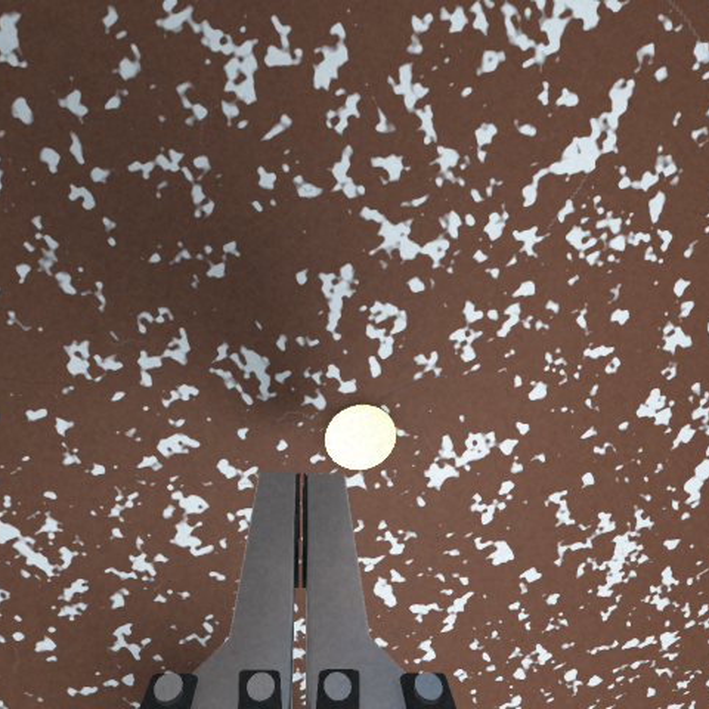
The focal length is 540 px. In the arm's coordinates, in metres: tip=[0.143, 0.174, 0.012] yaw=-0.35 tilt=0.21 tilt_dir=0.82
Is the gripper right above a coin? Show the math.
Coin: pixel (359, 436)
Spot straight below the gripper: (294, 443)
Offset right in the picture ≈ 0.019 m
Offset up in the picture ≈ 0.003 m
Picture right, in the arm's axes = (cos(yaw), sin(yaw)) = (cos(-0.35), sin(-0.35)) = (0.939, -0.343)
Picture up, in the arm's axes = (-sin(yaw), cos(yaw)) = (0.343, 0.939)
Move = offset right · picture right + offset up · picture up = 0.019 · (0.939, -0.343) + 0.003 · (0.343, 0.939) = (0.019, -0.004) m
New position = tip + move = (0.143, 0.174) + (0.019, -0.004) = (0.162, 0.170) m
Distance to move = √(0.019² + (-0.004)²) = 0.019 m
Lined up (within 0.02 m)? 0.019 < 0.02, so yes
